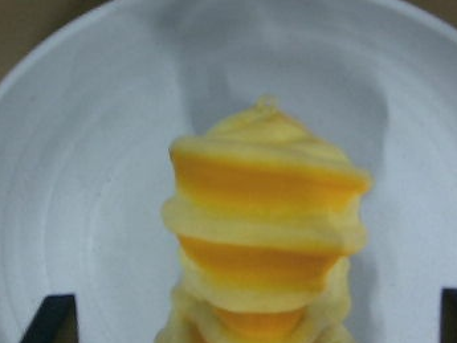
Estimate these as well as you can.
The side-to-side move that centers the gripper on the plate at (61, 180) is 6 centimeters to the left.
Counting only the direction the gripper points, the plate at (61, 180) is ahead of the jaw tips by 5 centimeters.
